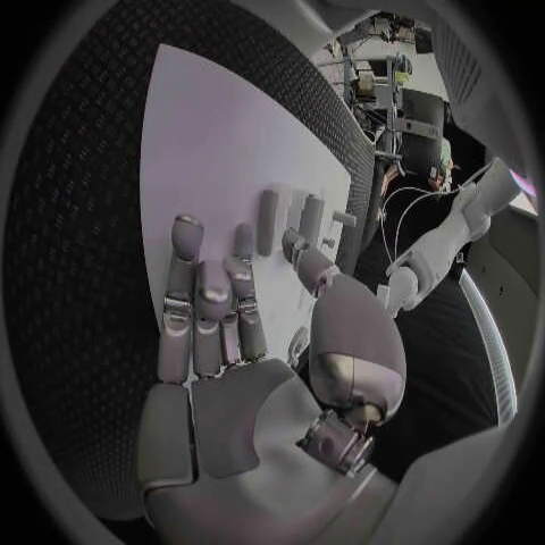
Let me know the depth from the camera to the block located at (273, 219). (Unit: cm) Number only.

14.6

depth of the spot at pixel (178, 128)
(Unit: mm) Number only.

71

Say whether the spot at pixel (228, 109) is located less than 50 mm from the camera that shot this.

No.

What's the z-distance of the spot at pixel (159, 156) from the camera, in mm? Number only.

69

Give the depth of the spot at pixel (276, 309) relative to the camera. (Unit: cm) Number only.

21.7

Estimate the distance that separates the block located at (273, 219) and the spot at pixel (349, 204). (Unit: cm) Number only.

30.4

